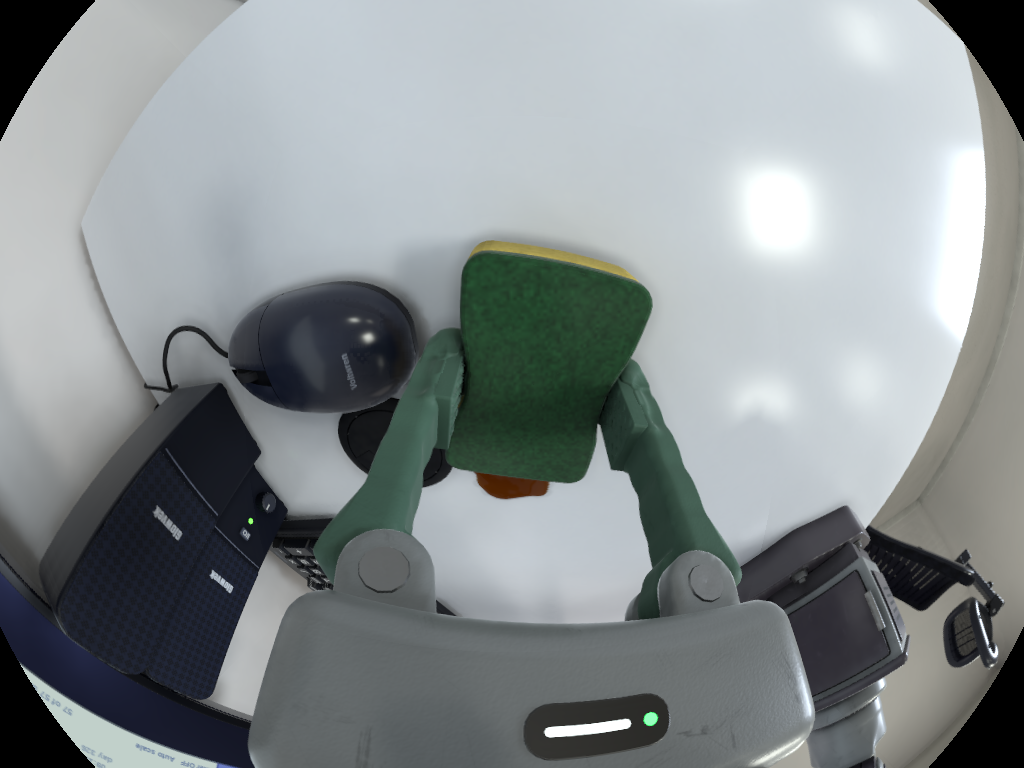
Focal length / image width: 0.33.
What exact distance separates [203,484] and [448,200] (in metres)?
0.219

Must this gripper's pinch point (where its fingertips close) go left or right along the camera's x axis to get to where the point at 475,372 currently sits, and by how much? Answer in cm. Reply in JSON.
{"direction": "left", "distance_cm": 2.2}

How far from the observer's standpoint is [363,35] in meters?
0.078

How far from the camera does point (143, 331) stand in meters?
0.154

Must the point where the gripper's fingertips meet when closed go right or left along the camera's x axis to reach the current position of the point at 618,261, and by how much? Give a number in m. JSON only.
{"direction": "right", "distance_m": 0.036}

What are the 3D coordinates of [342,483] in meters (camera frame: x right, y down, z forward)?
(-0.125, 0.073, 0.223)

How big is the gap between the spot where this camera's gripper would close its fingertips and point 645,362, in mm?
63

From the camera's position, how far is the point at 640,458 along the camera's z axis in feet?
0.330

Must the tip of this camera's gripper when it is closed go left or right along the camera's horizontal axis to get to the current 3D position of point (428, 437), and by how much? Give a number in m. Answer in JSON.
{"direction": "left", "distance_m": 0.032}

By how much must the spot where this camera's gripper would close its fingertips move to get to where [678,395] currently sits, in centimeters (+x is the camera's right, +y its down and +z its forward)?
(8.2, 0.9, 3.6)

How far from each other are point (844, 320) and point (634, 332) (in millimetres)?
169

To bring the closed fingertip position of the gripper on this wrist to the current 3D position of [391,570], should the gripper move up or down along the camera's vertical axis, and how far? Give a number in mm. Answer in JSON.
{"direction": "down", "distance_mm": 35}

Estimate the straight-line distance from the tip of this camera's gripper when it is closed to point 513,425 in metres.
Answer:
0.021

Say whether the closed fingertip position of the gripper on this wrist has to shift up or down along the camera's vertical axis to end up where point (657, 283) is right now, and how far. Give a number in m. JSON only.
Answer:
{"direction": "up", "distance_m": 0.042}

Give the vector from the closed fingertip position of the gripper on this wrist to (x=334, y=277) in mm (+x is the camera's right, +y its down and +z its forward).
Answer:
(-93, -47, 5)

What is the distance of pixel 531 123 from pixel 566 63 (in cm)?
3.1

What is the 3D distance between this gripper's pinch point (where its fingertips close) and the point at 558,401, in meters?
0.015

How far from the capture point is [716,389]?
16.9 centimetres

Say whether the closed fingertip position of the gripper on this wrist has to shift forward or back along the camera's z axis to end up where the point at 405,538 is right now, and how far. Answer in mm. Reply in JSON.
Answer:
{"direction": "back", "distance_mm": 79}

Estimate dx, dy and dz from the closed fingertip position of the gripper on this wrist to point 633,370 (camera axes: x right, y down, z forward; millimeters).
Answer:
(37, -2, -12)
